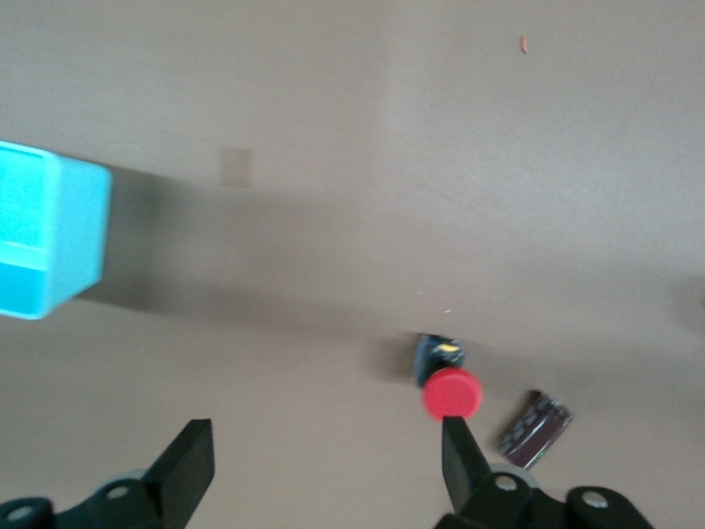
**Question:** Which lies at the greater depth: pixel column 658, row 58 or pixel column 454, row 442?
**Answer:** pixel column 658, row 58

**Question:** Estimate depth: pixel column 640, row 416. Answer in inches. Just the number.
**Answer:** 14.3

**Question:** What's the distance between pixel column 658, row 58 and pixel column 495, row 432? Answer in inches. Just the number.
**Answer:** 12.4

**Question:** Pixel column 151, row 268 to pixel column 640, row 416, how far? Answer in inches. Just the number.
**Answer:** 16.8

